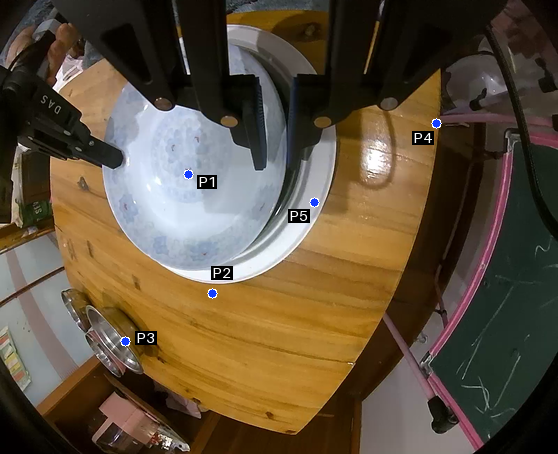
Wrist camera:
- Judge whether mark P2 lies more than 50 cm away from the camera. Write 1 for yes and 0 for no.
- 0
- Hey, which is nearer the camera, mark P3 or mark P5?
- mark P5
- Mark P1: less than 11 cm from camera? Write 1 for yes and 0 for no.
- 0
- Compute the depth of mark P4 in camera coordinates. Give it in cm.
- 12.2 cm
